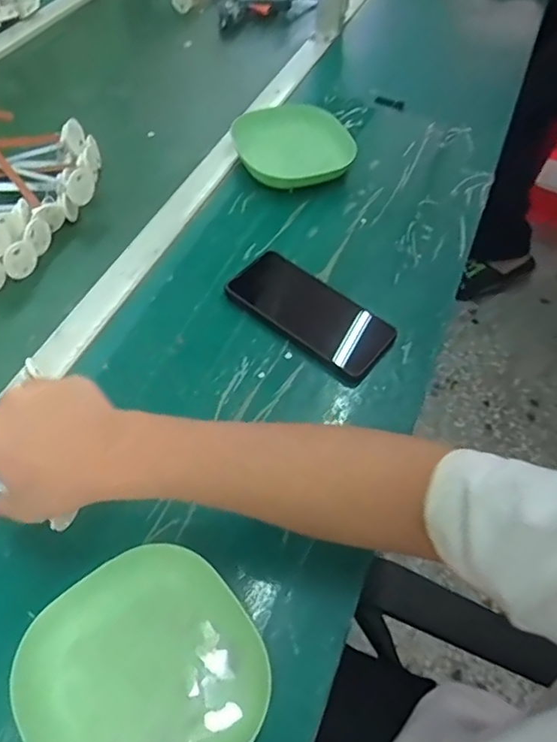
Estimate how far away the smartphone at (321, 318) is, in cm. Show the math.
Edges: (247, 266), (378, 362)
Physical span across the view ≈ 15.8 cm
Span in pixels = √((378 - 247)² + (362 - 266)²) = 162 px
Focal length ≈ 560 px
Distance from the camera = focal length × physical span / span in pixels = 560 × 15.8 / 162 = 54.6 cm
